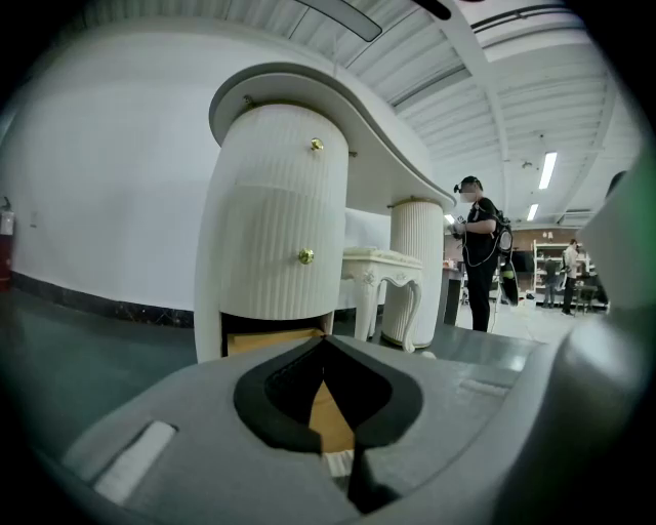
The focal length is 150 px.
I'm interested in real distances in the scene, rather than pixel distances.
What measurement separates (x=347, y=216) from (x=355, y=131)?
2.172 ft

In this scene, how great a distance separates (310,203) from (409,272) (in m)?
0.452

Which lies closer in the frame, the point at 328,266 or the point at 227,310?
the point at 227,310

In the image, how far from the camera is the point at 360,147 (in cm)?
41.5

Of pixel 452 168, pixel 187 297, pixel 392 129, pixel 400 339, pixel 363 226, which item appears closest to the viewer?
pixel 187 297

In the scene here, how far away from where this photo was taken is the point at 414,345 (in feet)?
2.067

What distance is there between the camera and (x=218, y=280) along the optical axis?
23.5 centimetres

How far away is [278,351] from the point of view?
7.9cm

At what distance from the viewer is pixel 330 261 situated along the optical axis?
308mm

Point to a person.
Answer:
(478, 257)

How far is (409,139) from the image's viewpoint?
1.724 metres

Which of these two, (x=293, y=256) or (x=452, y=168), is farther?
(x=452, y=168)

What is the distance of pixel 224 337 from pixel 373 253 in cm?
39.9

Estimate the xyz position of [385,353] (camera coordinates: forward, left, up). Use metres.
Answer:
(0.074, -0.033, -0.051)

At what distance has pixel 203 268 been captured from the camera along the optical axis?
0.250 m

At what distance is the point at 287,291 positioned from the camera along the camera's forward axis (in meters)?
0.249

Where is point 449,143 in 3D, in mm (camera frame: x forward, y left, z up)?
(1932, -2215, 2133)

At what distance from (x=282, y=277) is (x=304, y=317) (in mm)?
85
